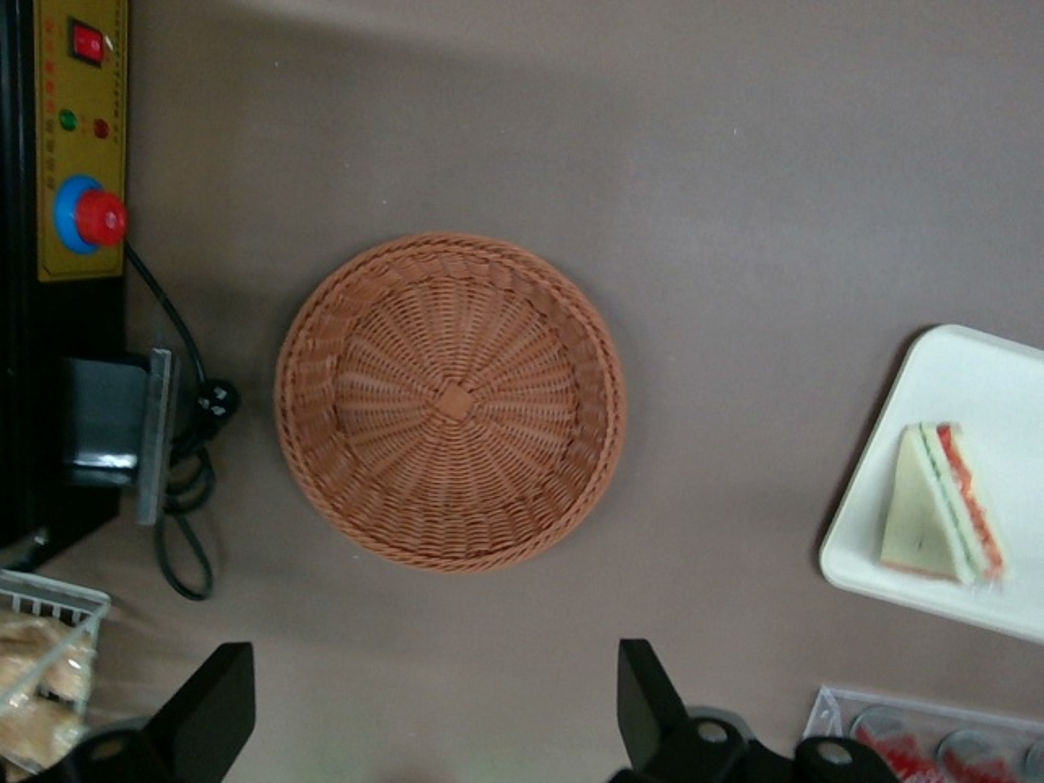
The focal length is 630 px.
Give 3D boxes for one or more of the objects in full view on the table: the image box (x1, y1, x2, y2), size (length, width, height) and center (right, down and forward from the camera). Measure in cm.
brown wicker basket: [276, 233, 625, 573]; [27.9, 27.9, 5.4]; [-5.9, 1.1, 54.8] cm

